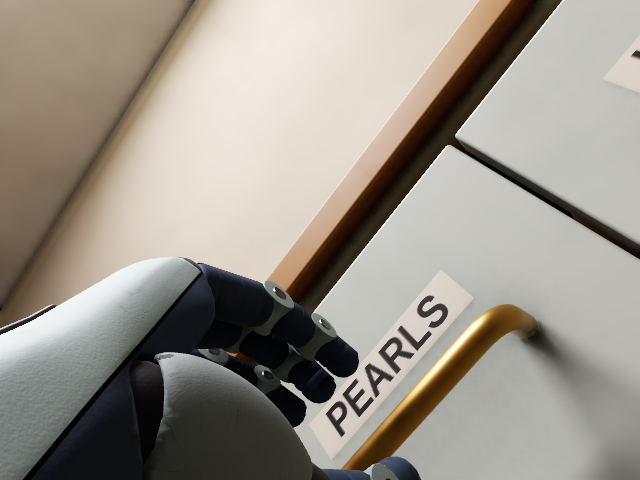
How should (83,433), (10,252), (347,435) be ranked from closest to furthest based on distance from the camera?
(83,433), (347,435), (10,252)

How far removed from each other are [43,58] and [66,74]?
0.066 metres

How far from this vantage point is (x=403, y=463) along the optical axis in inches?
4.95

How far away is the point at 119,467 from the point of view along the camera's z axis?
6.3cm

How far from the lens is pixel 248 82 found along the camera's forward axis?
1.073m

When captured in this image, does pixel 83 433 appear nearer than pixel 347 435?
Yes

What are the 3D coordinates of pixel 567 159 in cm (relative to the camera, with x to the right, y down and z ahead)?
(10.1, -3.3, 18.6)

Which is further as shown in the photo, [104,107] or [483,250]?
[104,107]

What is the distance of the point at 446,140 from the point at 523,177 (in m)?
0.058

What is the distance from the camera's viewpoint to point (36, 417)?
0.058 meters

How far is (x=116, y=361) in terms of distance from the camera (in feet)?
0.237

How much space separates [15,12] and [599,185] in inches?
55.96

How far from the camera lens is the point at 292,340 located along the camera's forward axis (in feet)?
0.503

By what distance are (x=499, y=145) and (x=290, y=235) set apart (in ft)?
2.170

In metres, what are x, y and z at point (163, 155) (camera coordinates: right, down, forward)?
(-0.419, -0.226, 1.215)

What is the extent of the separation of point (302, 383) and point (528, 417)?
85 mm

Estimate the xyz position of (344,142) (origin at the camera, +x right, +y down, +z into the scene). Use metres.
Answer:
(0.045, -0.179, 0.835)

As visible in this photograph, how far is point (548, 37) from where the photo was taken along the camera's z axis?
0.675 feet

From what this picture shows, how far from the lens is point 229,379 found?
3.24 inches

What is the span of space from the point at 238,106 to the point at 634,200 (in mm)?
1000

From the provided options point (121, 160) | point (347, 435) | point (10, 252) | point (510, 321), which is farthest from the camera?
point (10, 252)

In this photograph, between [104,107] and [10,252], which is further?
[10,252]

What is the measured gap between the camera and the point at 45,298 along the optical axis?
1403 mm
